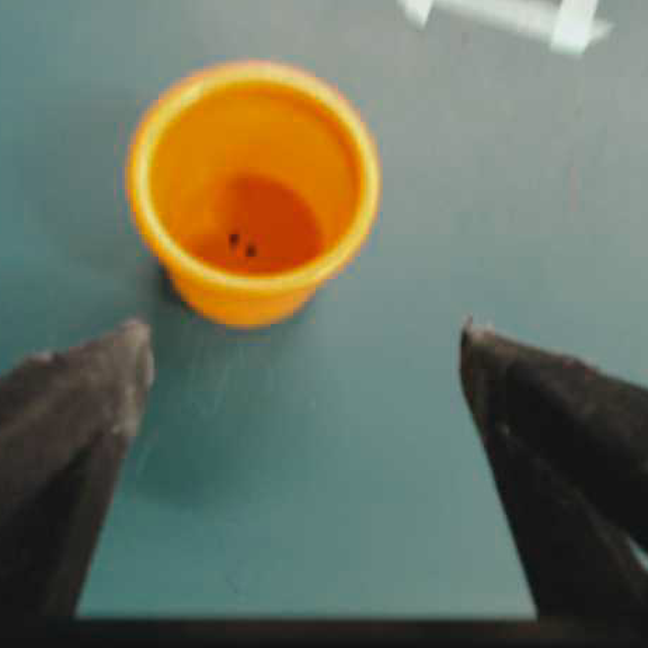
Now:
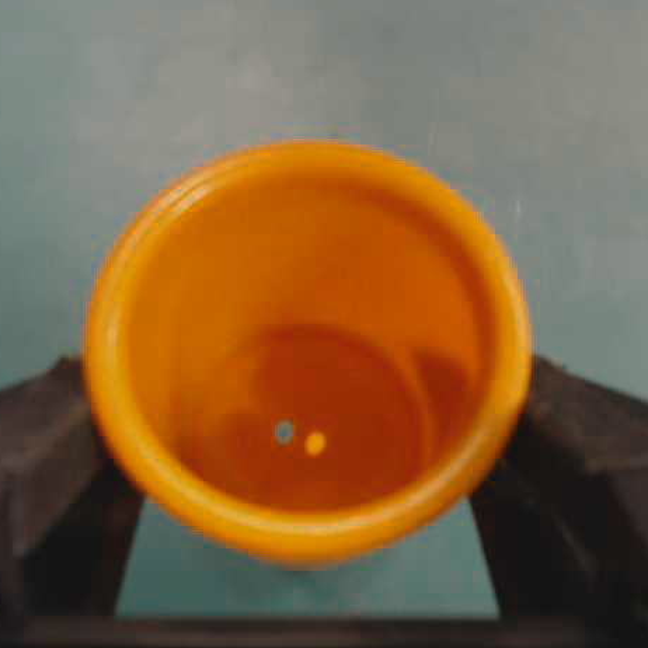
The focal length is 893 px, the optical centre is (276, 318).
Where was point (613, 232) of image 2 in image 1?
out of view
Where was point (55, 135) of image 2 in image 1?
out of view
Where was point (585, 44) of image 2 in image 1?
out of view
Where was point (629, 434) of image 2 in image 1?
on the gripper
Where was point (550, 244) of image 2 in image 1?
out of view
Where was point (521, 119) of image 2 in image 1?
out of view
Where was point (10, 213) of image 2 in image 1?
out of view
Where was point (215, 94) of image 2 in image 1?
out of view
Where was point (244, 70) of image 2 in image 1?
out of view
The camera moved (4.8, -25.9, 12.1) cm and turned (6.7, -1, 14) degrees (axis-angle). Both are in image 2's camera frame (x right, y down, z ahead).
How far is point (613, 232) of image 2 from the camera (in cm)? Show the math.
In image 1: out of view, so can't triangulate
Depth by eye ≈ 28.9 cm
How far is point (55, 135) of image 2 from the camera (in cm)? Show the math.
In image 1: out of view, so can't triangulate
Depth by eye ≈ 30.4 cm
